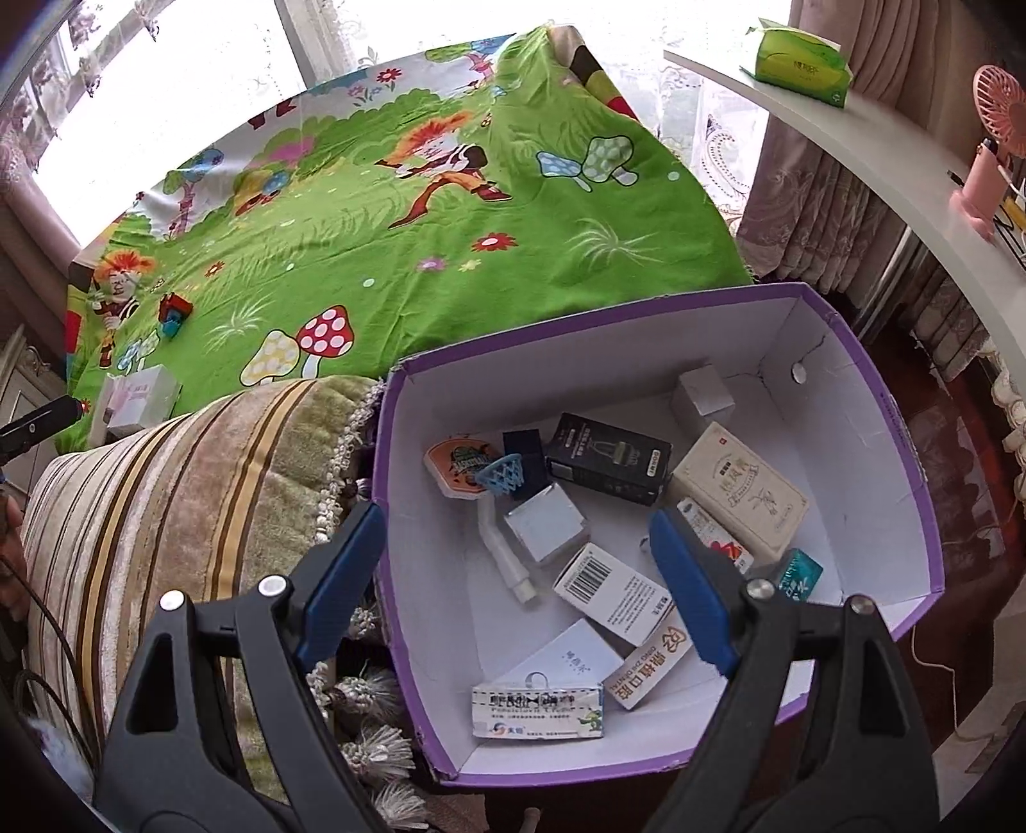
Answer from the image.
For reaching the white box at (x=596, y=582), does the black box at (x=596, y=455) go up or down in the picture? down
Would the gripper, opening to 3.2 cm, be too small for the black box at (x=596, y=455)? (Y/N) Y.
